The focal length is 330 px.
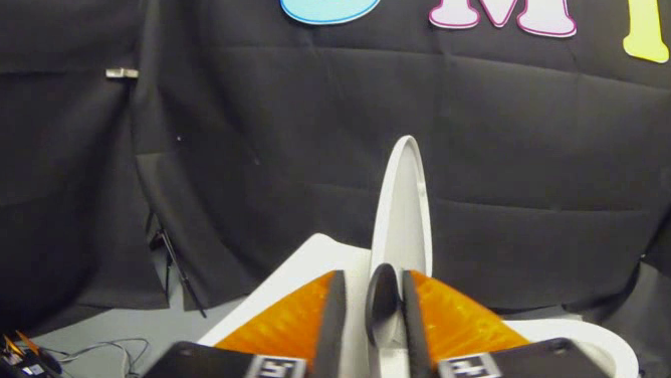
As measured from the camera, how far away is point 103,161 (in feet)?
3.15

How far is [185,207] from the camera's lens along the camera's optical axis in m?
1.09

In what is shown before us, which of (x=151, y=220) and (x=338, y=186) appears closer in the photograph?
(x=338, y=186)

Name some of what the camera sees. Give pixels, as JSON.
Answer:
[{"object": "white toilet lid", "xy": [401, 205]}]

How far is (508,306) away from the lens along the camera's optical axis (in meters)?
0.84

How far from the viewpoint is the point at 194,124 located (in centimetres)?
93.7

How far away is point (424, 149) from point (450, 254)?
33.1cm

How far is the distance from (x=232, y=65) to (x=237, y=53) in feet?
0.13

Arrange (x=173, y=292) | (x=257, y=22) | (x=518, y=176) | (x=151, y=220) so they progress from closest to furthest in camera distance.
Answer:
(x=518, y=176), (x=257, y=22), (x=151, y=220), (x=173, y=292)

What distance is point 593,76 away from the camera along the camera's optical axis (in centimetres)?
54.0

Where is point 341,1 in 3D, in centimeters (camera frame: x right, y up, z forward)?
(0.0, 50.6, 66.5)

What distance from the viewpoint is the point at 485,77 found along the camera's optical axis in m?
0.63

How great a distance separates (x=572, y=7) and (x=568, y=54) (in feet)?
0.46

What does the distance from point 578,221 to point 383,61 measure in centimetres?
67.7

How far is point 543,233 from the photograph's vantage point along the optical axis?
71.6cm

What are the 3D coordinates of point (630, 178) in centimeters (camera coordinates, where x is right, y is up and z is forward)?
(74.0, -0.9, 59.2)

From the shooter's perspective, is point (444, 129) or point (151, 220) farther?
point (151, 220)

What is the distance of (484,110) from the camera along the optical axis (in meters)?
0.65
